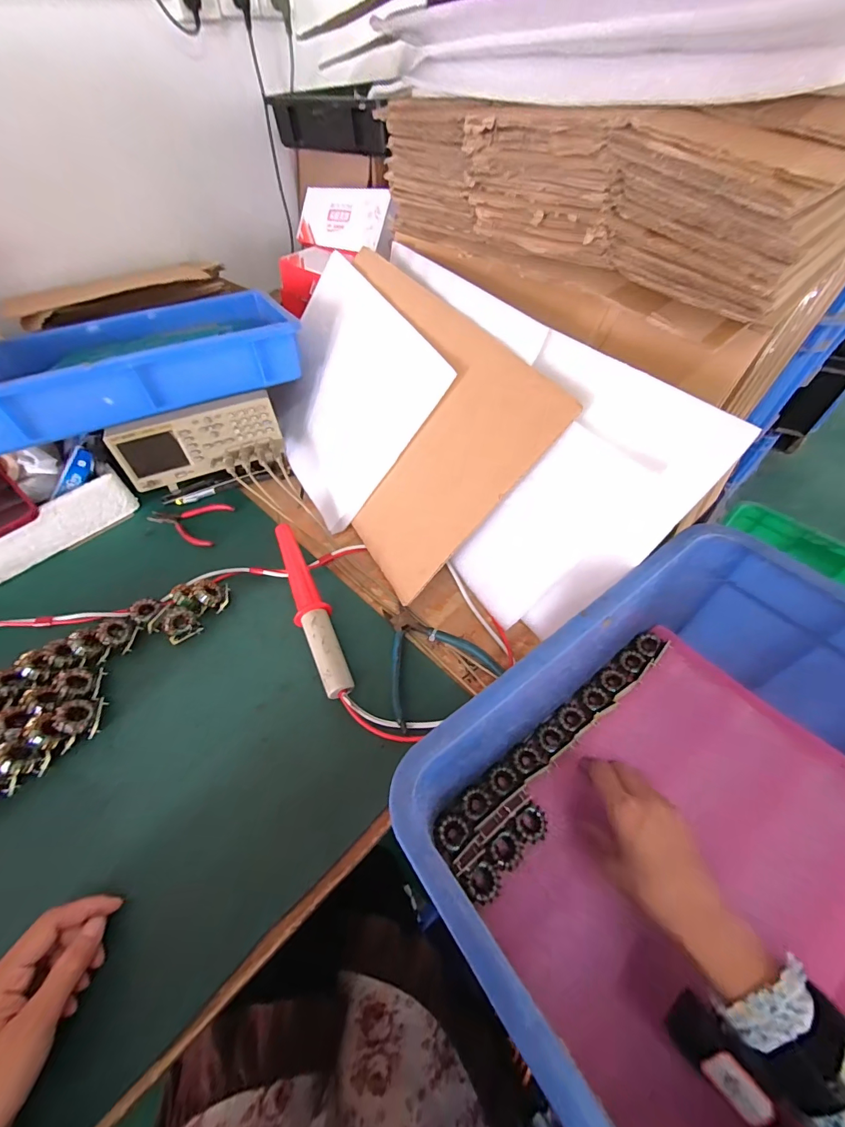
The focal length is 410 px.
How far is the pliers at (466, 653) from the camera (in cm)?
45.6
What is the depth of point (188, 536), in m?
0.594
